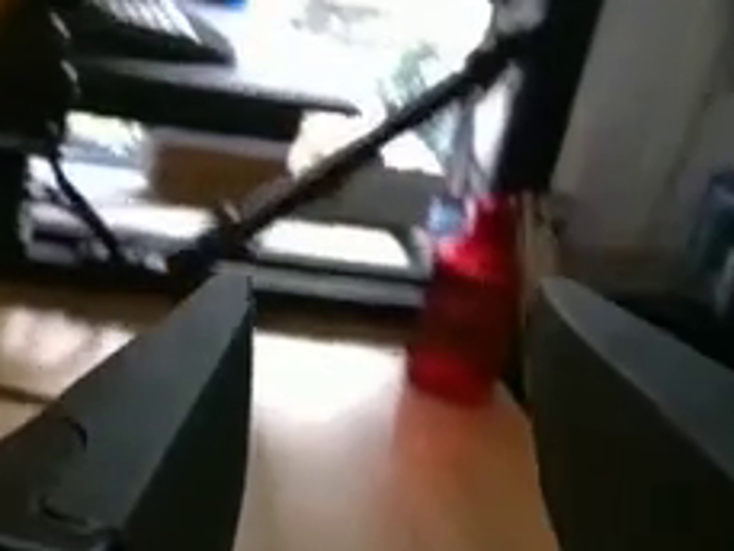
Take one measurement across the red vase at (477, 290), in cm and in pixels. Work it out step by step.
Actual span ≈ 13.3 cm
Endpoints: (446, 399), (505, 196)
Span in the image = √((505 − 446)² + (399 − 196)²) = 211 px
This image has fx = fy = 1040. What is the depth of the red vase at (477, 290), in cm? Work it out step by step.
Distance from the camera = focal length × actual span / span in the image = 1040 × 13.3 / 211 = 65.6 cm
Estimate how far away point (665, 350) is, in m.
0.087
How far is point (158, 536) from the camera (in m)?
0.067
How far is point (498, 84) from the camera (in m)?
0.709
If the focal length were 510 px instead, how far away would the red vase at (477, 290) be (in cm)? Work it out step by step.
Distance from the camera = focal length × actual span / span in the image = 510 × 13.3 / 211 = 32.1 cm
